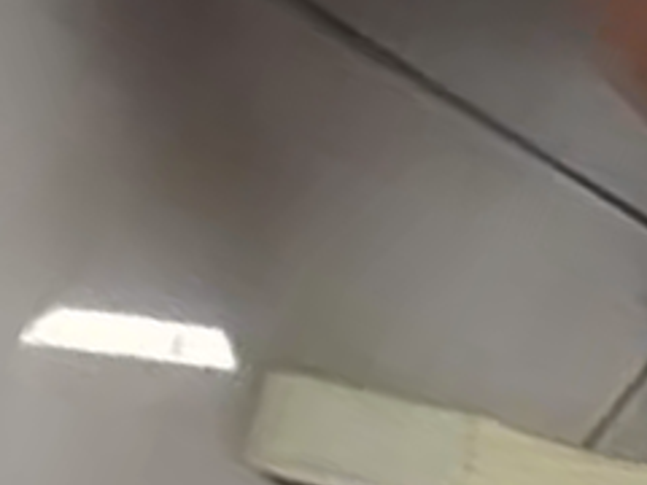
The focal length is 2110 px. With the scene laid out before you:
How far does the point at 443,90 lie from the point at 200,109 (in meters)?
0.07

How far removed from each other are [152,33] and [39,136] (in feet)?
0.15

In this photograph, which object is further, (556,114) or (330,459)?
(556,114)

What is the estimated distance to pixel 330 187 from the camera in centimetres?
61.8

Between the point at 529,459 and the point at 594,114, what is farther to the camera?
the point at 594,114

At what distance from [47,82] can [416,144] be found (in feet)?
0.36

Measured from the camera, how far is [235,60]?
2.073 feet

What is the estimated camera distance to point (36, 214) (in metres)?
0.62

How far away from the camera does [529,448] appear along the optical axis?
53.5 cm

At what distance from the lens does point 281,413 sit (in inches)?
21.47

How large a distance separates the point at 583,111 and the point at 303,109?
0.08 meters

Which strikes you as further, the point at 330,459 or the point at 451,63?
the point at 451,63

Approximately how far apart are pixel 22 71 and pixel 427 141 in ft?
0.40

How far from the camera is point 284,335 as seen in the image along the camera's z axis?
1.976 feet

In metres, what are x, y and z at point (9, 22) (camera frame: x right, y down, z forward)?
(-0.094, -0.066, 0.641)

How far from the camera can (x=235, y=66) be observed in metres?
0.63

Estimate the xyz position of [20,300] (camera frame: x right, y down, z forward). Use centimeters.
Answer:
(-8.6, 1.6, 60.8)

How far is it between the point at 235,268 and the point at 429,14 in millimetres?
97

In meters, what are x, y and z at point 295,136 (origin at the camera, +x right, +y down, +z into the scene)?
(-0.008, -0.031, 0.624)

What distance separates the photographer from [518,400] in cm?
58.3

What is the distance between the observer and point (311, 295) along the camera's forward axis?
60.7cm
